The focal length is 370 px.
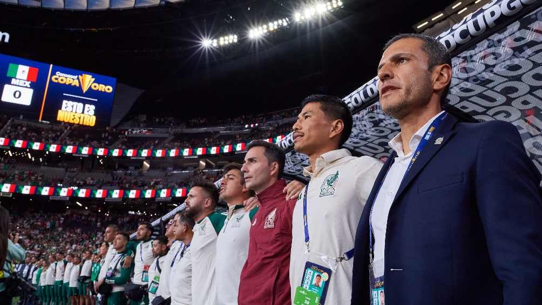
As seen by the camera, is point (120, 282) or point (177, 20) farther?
point (177, 20)

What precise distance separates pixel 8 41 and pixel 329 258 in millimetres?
32033

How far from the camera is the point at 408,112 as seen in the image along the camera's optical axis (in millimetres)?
1518

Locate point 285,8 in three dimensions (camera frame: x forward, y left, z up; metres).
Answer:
(19.64, -0.78, 7.54)

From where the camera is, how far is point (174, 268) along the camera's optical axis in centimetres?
443

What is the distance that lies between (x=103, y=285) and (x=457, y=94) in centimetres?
659

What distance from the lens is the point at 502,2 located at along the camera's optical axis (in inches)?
69.2

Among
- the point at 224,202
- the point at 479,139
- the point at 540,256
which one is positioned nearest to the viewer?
the point at 540,256

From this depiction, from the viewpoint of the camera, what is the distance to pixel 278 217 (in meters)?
2.53

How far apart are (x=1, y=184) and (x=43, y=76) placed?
7983mm

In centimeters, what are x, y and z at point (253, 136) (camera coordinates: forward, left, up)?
(2897, 136, 121)

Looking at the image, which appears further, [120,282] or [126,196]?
[126,196]

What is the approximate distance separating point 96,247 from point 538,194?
24895 mm

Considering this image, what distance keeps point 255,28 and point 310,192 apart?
20.9 m

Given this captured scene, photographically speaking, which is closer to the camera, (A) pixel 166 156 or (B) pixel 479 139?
(B) pixel 479 139

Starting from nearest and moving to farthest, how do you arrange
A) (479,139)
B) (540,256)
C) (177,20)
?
(540,256) < (479,139) < (177,20)

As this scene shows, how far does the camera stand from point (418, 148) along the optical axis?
1346 mm

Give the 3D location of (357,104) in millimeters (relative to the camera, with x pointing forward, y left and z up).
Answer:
(2633, -610, 334)

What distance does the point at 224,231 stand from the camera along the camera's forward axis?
3.26 metres

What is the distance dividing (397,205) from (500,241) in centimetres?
32

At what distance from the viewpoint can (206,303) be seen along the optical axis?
3365mm

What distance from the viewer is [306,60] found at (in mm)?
23906

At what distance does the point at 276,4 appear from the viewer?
19.7 meters
